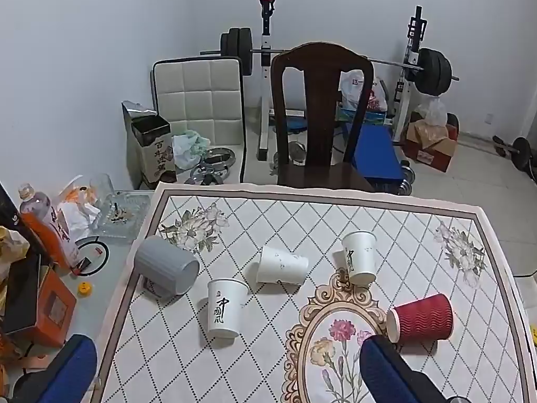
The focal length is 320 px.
Q1. Is the width of the grey ribbed mug at (x=169, y=267) greater than 5.9 cm? Write 1 for yes and 0 for no.
A1. 1

Q2. Is the white paper cup at (x=227, y=295) narrow enough relative to a 3 cm gripper opening? Write 1 for yes and 0 for no.
A2. 0

Q3. right or left: where does the red cup at (x=425, y=318) have to go to get to the white paper cup at (x=227, y=295)?
A3. left

Q4. Compared with the grey ribbed mug at (x=169, y=267), which side is the red cup at (x=425, y=318) on in the image, left or right?
A4. right

